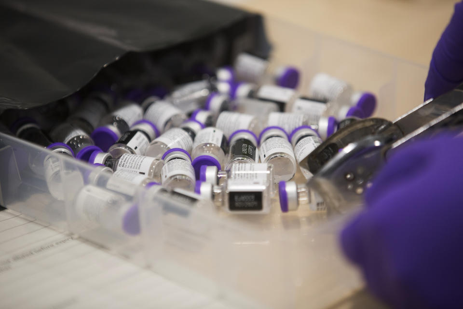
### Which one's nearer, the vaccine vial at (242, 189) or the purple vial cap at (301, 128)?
The vaccine vial.

